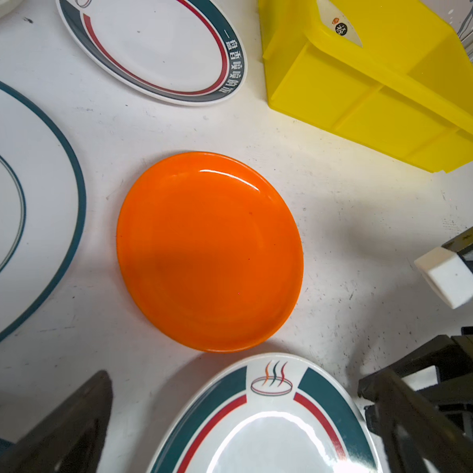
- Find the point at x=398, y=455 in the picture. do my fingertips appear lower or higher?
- higher
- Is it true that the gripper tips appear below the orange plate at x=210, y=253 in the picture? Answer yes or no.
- yes
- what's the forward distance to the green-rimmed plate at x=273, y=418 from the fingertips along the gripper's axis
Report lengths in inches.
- 2.1 inches
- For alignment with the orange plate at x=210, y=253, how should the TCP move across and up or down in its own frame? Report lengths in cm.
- 2.3 centimeters to the left, 2.4 centimeters down
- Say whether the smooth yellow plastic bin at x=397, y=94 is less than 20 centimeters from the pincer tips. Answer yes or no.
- no
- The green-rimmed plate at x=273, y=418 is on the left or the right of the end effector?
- right
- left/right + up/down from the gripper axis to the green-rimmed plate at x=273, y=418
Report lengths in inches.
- 1.0 inches to the right, 4.4 inches down
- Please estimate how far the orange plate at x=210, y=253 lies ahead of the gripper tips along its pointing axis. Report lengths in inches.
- 4.9 inches
